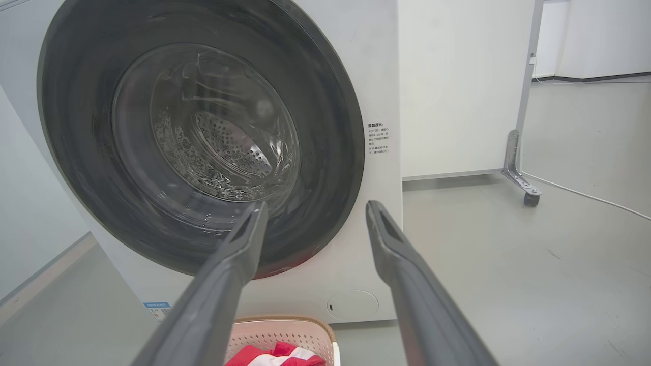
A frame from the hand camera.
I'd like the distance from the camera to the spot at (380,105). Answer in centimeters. 34.6 centimeters
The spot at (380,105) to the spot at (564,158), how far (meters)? 1.266 meters
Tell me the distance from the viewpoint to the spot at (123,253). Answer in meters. 0.488 meters
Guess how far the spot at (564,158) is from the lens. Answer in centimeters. 110.5 centimeters
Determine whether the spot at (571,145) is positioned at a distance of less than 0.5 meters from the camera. nope
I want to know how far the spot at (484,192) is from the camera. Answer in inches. 40.3 inches
